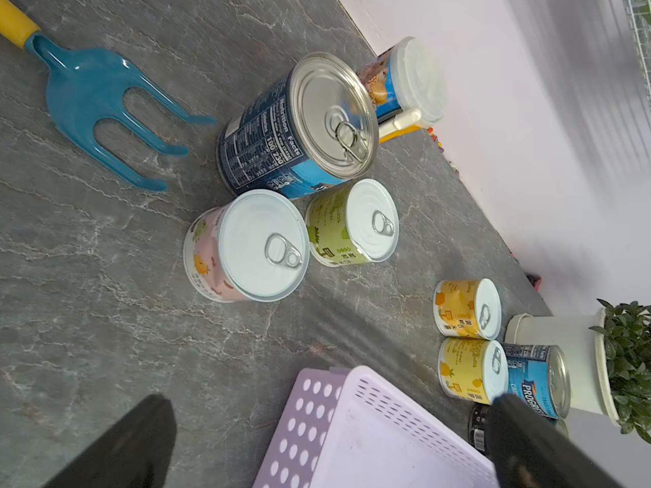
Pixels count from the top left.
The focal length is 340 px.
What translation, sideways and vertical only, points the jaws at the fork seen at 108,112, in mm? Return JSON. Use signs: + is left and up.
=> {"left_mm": 153, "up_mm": 41}
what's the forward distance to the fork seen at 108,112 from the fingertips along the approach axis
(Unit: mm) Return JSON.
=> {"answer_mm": 184}
